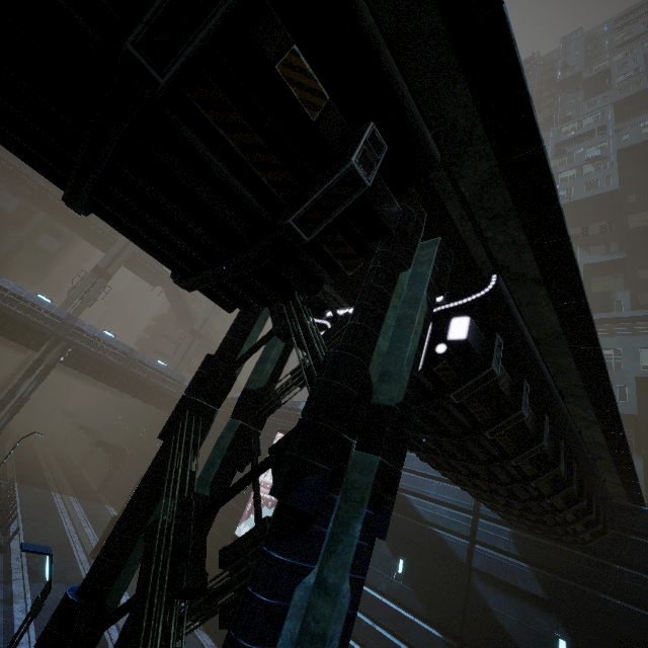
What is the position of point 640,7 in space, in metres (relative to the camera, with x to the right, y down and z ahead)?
(47.88, -47.88, 49.03)

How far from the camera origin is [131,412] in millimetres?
45594

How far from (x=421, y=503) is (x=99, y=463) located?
1782 inches

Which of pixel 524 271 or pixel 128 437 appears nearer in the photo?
pixel 524 271

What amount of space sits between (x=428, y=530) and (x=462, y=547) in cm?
146

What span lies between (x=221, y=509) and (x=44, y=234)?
51.9 m

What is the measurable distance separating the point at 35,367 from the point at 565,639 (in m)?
37.0

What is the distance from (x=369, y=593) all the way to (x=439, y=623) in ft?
10.0

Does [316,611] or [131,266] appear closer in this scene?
[316,611]

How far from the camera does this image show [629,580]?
32.0 ft

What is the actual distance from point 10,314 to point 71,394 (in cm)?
5908

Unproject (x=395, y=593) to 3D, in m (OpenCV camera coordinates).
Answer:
(2.98, 11.27, 13.53)

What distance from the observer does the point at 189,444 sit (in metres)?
4.05

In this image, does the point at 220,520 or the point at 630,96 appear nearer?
the point at 220,520

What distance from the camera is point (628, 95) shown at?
125ft

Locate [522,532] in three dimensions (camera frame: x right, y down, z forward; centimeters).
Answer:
(743, 777, 1209)

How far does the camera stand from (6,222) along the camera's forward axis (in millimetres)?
44875

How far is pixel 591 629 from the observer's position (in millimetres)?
9820

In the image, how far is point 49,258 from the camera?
52.6 metres

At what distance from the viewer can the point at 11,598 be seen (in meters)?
14.2

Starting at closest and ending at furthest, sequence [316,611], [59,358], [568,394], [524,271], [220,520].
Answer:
[316,611] → [524,271] → [568,394] → [220,520] → [59,358]

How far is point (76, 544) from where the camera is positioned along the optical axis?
71.9ft

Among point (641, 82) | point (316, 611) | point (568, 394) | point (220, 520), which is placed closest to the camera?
point (316, 611)
